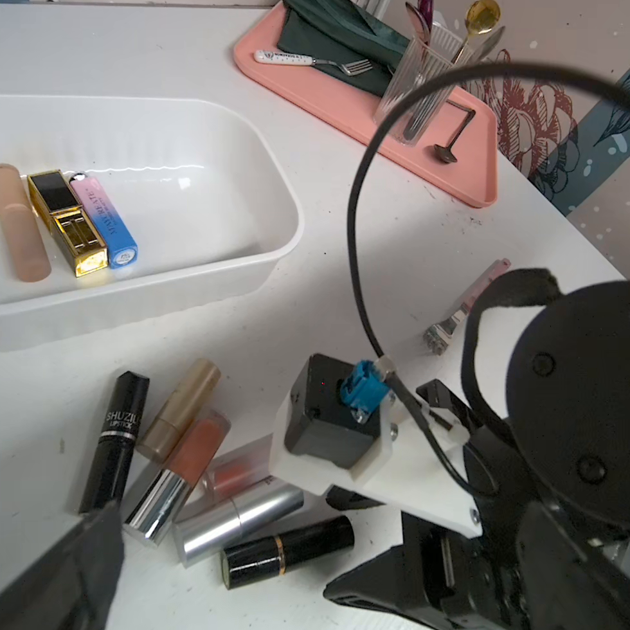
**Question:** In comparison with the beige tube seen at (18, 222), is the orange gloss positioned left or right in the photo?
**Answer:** right

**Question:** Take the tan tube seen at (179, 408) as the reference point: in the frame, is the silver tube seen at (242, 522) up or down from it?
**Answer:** down

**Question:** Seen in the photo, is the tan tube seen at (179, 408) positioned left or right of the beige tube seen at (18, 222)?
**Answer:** right

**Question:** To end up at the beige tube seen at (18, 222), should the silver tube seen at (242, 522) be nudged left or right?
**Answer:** left

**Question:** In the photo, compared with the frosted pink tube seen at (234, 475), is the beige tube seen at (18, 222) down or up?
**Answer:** up

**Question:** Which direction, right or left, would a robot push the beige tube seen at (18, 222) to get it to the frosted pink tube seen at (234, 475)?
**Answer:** right

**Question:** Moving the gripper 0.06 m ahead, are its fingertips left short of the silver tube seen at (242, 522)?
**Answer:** yes

